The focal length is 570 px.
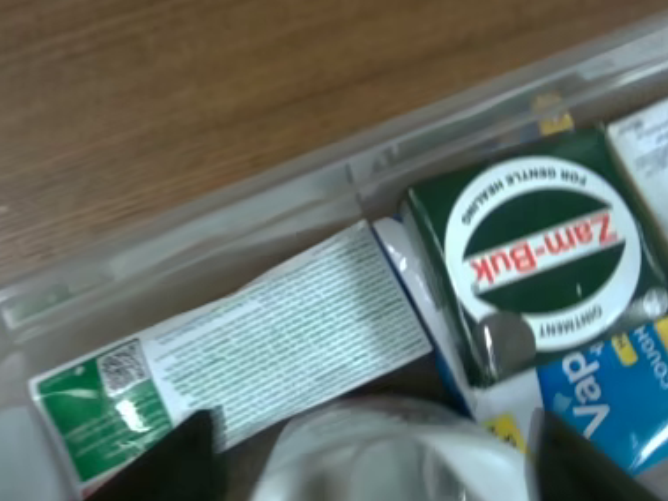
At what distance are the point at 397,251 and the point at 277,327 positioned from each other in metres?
0.046

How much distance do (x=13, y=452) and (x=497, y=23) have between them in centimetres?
23.1

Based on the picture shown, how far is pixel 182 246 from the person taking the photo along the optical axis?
0.744 ft

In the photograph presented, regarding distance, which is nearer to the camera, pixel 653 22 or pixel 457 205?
pixel 457 205

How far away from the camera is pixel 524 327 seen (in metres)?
0.155

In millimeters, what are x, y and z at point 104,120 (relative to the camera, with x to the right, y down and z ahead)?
(-91, -52, 234)

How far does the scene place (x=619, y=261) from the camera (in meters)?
0.155

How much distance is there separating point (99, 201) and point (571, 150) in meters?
0.175

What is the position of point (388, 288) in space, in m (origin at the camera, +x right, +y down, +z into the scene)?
(0.018, 0.012, 0.190)

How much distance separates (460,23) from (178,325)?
0.539 feet

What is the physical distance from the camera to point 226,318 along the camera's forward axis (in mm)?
189

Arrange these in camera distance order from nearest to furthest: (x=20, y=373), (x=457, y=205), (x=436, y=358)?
(x=457, y=205) < (x=436, y=358) < (x=20, y=373)

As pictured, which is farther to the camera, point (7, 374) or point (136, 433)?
point (7, 374)

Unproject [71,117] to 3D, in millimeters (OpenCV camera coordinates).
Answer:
(-104, -53, 235)

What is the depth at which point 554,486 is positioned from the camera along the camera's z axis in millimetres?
81

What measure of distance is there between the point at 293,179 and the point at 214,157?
33mm

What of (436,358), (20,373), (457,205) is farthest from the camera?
(20,373)

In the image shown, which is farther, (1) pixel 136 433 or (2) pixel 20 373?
(2) pixel 20 373

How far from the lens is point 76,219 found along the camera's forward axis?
23.0 cm

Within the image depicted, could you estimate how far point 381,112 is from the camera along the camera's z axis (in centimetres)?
23.1

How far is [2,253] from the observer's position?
0.752 feet

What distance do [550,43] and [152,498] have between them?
230mm

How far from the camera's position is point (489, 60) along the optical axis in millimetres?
233
